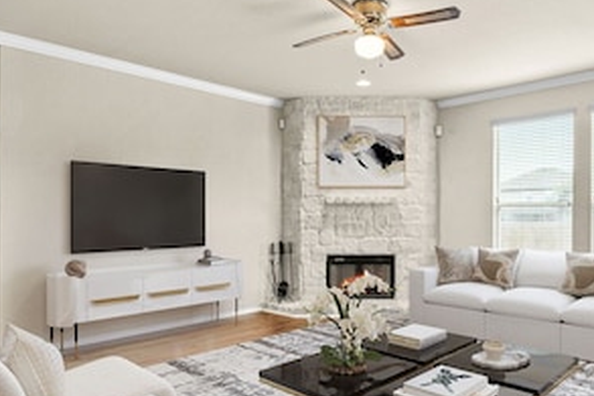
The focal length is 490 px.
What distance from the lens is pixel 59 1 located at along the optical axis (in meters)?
3.54

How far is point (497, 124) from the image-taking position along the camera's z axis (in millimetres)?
5795

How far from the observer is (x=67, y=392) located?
2.46m

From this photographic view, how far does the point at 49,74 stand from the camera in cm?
453

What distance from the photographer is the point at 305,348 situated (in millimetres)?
4337

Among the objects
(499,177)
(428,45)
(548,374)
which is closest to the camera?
(548,374)

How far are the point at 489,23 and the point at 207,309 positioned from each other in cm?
407

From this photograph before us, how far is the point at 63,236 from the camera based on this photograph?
467 centimetres

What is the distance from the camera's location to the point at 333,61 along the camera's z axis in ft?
15.6

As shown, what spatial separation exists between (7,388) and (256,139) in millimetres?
4594

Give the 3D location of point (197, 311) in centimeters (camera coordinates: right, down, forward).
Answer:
(-107, 126, 553)

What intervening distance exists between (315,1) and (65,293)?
3122 mm

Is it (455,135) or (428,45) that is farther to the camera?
(455,135)

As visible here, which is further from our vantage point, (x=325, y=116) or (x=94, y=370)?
(x=325, y=116)

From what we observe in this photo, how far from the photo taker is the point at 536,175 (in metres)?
5.43

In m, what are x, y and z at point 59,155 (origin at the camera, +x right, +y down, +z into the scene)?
(-2.10, -0.38, 4.62)

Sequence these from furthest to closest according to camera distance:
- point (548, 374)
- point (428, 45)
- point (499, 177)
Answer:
point (499, 177) > point (428, 45) > point (548, 374)

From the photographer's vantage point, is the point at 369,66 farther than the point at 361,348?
Yes

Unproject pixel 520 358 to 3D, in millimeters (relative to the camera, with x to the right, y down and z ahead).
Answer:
(1330, 949, 2776)

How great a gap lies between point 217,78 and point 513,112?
11.2ft

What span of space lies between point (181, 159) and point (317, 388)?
355cm

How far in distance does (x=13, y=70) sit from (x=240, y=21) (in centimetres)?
201

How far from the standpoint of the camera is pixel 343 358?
271cm
